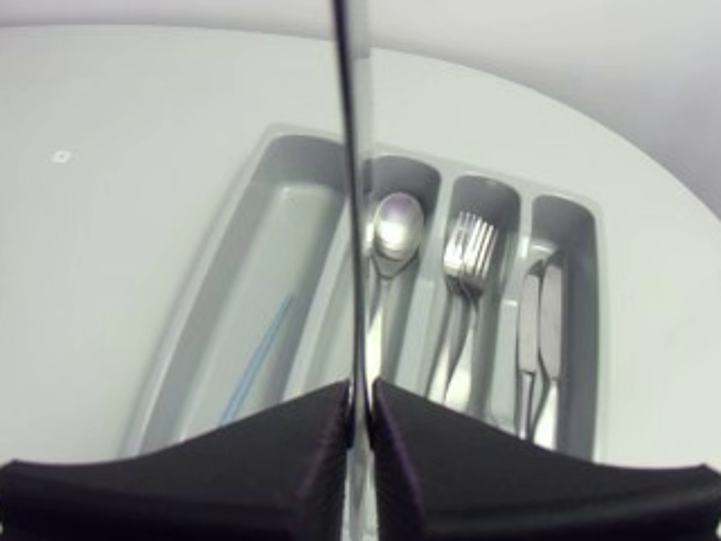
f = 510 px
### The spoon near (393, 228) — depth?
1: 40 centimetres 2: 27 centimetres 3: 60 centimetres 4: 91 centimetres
1

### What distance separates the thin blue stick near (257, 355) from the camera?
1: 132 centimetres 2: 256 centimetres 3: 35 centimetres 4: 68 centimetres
3

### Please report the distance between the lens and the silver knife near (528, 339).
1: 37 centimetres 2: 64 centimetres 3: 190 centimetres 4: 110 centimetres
1

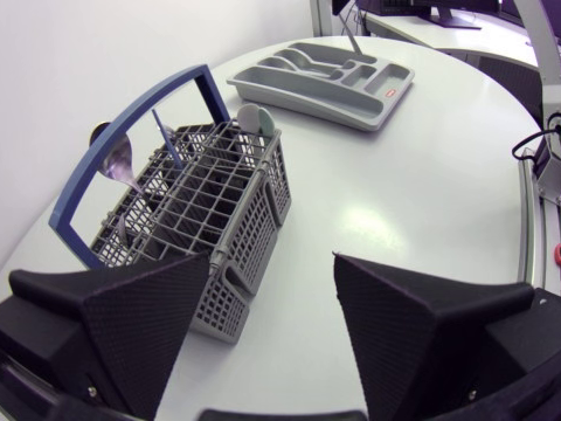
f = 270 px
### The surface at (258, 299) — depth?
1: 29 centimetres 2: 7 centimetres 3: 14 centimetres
1

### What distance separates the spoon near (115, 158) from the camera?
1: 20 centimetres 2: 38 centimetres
1

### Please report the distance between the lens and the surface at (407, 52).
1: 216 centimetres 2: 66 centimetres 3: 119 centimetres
2

